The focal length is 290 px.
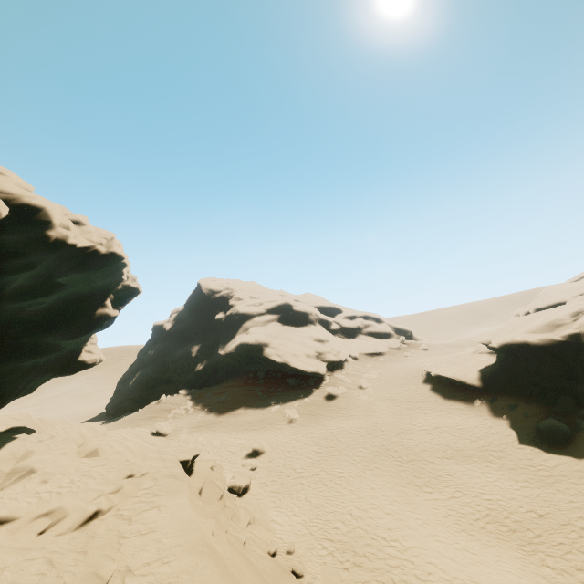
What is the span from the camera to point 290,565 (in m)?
11.1

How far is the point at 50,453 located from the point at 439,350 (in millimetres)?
46710

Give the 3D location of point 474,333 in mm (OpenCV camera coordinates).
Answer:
(38926, 8878, 62438)

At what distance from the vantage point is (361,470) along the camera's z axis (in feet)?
59.3

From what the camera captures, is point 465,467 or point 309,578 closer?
point 309,578

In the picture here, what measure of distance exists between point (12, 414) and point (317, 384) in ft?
86.1

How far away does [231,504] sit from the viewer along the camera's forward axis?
11805mm

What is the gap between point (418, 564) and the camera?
36.1 feet

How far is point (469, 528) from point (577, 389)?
13339 mm

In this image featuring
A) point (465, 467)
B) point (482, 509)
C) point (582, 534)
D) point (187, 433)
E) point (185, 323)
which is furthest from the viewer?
point (185, 323)

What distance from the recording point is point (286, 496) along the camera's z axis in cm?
1636

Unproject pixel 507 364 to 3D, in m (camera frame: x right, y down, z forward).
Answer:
(17.98, 6.04, 24.33)

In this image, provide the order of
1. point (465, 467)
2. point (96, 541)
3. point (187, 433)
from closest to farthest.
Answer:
point (96, 541)
point (465, 467)
point (187, 433)

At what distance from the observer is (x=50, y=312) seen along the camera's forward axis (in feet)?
39.2

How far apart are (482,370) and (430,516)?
16.5 m

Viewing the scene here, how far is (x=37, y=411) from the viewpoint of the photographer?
7300 centimetres

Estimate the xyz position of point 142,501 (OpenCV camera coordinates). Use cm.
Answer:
(-403, 566, 789)

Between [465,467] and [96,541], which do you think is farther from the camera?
[465,467]

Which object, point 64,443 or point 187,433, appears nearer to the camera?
point 64,443

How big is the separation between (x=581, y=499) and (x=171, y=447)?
2853 cm

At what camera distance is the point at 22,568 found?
5.47 m

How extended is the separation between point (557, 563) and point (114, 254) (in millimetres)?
21256

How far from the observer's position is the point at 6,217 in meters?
7.23
